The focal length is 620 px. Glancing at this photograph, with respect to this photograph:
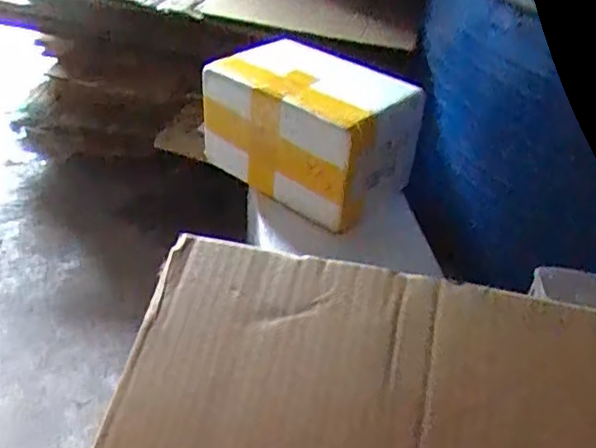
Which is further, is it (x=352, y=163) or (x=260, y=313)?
(x=352, y=163)

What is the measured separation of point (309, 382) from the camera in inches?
14.12

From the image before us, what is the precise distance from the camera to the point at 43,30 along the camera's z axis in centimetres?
125.3

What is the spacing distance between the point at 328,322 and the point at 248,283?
0.058m

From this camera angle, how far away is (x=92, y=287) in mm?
1045

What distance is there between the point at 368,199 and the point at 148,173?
1.730 ft

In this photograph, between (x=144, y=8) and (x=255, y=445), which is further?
(x=144, y=8)

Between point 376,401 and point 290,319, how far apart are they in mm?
72

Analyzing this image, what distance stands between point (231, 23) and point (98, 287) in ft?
1.736

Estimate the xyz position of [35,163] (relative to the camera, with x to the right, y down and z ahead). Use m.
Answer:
(-0.547, -0.126, 1.290)

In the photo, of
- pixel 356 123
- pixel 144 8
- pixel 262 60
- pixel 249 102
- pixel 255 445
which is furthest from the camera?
pixel 144 8

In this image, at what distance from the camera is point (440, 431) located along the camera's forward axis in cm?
34.7

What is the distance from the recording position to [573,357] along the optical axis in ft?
1.207

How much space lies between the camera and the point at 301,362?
36.6cm

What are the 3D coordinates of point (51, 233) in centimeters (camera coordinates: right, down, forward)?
(-45.9, 1.8, 115.5)

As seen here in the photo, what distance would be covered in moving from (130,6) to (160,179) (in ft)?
1.055

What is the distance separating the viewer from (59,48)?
4.132ft

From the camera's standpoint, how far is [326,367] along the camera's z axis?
14.26 inches

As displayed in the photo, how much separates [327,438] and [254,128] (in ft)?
2.176

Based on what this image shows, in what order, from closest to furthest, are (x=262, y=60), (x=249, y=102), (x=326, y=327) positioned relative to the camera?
(x=326, y=327)
(x=249, y=102)
(x=262, y=60)

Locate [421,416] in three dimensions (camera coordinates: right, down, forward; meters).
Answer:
(0.070, 0.108, 0.350)

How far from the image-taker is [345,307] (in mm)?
387

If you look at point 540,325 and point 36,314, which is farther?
point 36,314
